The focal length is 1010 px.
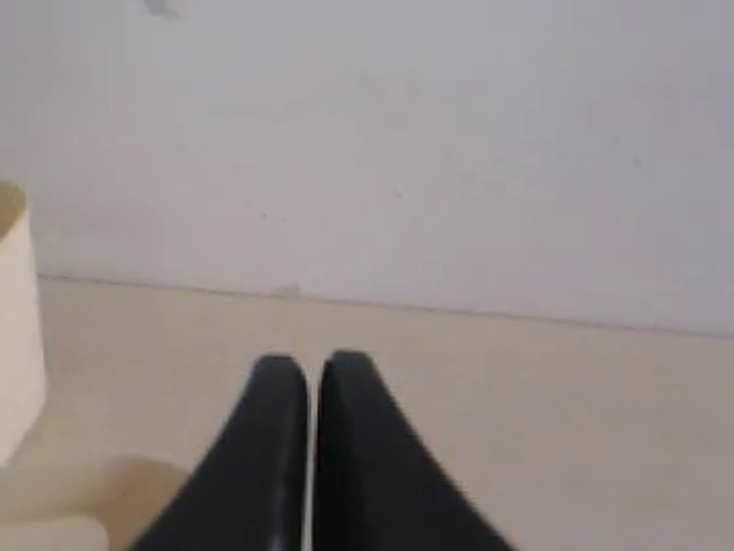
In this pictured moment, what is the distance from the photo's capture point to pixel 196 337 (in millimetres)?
705

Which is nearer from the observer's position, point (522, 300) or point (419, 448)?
point (419, 448)

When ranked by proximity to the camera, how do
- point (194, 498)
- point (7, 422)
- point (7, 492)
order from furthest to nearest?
point (7, 422), point (7, 492), point (194, 498)

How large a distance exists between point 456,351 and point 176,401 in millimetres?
183

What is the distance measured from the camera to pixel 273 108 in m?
0.637

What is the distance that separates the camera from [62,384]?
0.667 m

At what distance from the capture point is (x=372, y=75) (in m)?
0.610

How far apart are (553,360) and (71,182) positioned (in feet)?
1.146

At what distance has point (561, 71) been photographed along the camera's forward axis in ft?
1.919

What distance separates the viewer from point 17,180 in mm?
714

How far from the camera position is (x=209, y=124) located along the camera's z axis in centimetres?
65.5

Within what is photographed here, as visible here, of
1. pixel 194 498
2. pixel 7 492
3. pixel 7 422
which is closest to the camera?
pixel 194 498

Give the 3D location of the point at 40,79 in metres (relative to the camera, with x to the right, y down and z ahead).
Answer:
(-0.219, -0.131, 0.664)

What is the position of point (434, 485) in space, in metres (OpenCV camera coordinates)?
(0.006, 0.018, 0.090)

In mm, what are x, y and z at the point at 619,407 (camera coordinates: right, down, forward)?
(148, 76, 621)

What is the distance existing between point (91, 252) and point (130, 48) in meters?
0.170

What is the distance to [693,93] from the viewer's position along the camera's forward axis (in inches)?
22.68

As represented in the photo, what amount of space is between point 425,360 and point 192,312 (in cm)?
17.4

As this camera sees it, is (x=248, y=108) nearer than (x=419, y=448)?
No

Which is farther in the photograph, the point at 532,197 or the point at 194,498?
the point at 532,197

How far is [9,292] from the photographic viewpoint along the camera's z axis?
0.533m

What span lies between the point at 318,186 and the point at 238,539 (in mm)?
588

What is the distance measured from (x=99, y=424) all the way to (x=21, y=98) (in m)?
0.227
